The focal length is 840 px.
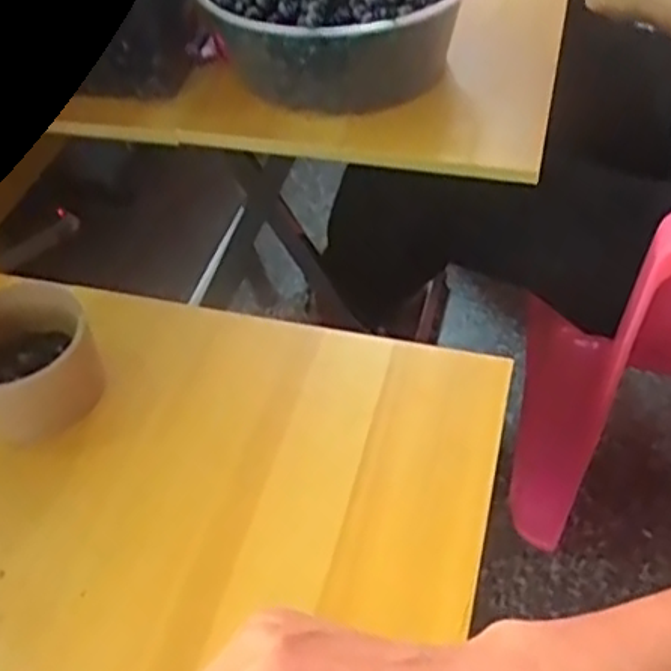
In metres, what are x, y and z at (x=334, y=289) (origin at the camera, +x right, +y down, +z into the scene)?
(-0.001, -0.056, 1.028)

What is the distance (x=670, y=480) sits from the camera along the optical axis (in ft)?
3.433

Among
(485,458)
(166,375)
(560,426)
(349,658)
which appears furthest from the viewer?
(560,426)

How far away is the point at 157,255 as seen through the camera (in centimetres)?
146.9

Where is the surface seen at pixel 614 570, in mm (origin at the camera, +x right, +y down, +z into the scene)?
(324, 273, 978)

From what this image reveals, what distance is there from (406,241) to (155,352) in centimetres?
41.0

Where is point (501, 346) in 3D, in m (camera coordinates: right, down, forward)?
(0.249, 0.017, 1.258)

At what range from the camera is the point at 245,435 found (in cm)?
48.9

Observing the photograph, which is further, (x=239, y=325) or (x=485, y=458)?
(x=239, y=325)

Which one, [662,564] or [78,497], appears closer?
[78,497]

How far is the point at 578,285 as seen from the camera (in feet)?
2.644

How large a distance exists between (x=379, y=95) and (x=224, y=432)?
0.379 metres

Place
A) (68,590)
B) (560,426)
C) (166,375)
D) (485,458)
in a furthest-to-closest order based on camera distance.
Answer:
(560,426) > (166,375) > (485,458) > (68,590)

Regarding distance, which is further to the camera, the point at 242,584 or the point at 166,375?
the point at 166,375

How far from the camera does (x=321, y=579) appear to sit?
432 millimetres

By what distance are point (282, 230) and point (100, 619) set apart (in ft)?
2.103

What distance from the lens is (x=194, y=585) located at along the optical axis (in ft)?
1.404

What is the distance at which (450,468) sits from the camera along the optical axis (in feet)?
1.537

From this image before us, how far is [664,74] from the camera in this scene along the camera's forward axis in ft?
2.451

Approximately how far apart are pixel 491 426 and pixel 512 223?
1.150ft

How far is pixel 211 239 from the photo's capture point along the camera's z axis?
1.430 m

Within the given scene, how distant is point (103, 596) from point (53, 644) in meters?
0.032

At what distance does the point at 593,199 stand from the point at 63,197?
97.2cm
